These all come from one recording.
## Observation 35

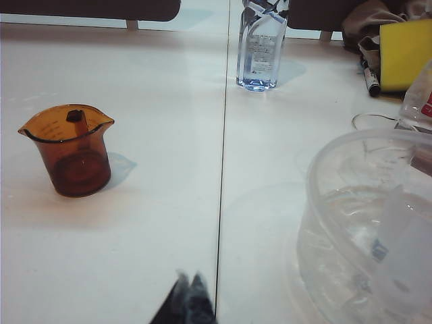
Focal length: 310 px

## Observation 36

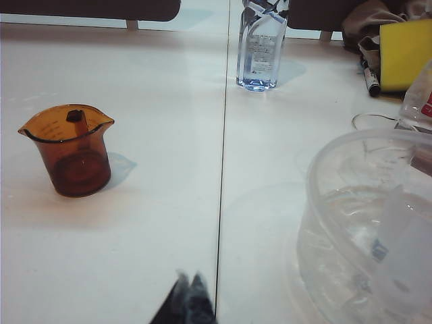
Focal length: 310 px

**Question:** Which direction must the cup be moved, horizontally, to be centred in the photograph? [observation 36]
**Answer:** Right

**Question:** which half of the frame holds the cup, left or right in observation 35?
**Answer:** Left

